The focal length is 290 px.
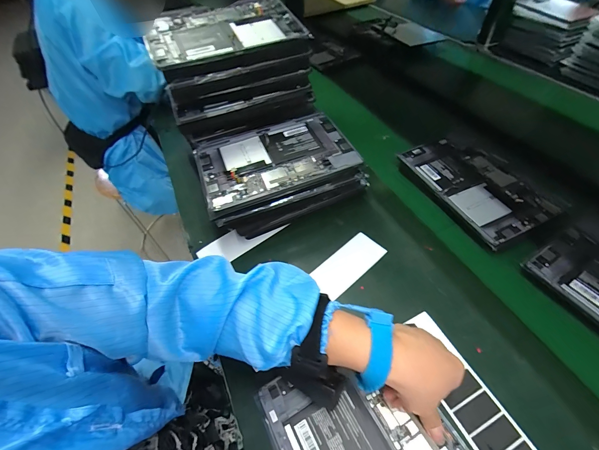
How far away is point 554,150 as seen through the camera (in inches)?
33.11

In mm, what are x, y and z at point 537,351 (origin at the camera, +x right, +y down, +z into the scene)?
(304, 160, 359)

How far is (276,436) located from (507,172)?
583 mm

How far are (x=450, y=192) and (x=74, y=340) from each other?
0.552 meters

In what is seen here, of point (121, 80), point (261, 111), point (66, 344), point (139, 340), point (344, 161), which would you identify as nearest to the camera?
point (66, 344)

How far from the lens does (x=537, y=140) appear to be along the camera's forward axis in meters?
0.850

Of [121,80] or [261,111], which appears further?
[121,80]

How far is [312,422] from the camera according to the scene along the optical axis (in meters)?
0.322

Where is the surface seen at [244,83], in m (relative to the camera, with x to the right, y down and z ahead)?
(-0.095, -0.246, 0.497)

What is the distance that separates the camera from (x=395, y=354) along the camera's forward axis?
257 millimetres

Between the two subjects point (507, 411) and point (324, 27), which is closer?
point (507, 411)

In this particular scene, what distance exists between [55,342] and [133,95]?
0.737 meters

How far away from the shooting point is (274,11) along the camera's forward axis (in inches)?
20.84

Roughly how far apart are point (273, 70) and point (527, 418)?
60.3 centimetres

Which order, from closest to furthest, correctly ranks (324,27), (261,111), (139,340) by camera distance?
(139,340) → (261,111) → (324,27)

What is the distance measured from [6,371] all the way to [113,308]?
69 millimetres

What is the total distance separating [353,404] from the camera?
1.077 feet

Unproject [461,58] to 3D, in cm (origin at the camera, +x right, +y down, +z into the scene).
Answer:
(54.2, -55.5, 94.2)

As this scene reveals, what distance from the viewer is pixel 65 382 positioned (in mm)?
211

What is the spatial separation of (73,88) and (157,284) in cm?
80.2

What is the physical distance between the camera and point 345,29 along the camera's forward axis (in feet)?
3.550

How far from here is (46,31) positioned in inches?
27.20
